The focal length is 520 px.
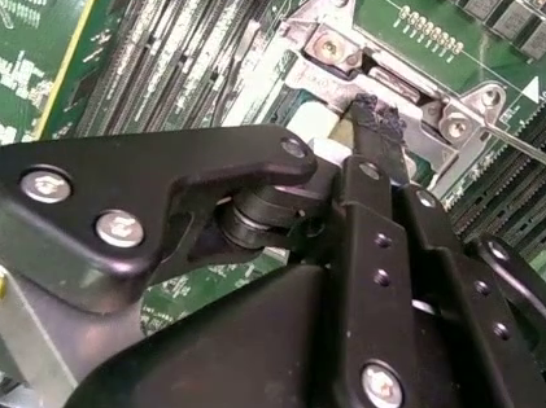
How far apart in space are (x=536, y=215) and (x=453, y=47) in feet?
0.226

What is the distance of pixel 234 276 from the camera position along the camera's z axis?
8.01 inches

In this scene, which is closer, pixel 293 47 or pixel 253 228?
pixel 253 228

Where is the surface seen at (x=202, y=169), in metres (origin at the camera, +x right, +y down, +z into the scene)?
(-0.012, -0.006, 0.093)

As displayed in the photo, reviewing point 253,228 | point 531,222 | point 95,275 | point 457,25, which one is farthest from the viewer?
point 531,222

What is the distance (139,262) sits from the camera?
70 mm

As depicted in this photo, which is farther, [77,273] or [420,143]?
[420,143]

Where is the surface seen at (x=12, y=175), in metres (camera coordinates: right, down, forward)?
(-0.035, -0.004, 0.072)

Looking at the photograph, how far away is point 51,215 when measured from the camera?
6.9cm

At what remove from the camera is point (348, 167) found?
0.383 feet

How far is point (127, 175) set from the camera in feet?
0.270

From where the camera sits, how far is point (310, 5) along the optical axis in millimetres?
141

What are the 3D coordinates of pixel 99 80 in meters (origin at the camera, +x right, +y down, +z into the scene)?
(-0.051, -0.037, 0.156)

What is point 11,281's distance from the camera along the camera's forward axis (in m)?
0.073

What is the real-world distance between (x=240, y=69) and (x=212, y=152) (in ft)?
0.208

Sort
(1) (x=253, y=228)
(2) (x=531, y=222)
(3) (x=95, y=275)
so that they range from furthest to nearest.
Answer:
(2) (x=531, y=222)
(1) (x=253, y=228)
(3) (x=95, y=275)

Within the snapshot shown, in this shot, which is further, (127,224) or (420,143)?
(420,143)

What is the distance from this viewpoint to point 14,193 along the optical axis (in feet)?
0.228

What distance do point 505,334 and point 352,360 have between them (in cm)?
3.4

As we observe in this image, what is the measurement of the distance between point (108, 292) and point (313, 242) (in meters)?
0.052

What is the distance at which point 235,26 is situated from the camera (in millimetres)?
147

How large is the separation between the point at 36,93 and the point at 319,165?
3.92 inches

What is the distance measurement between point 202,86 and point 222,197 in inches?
2.66
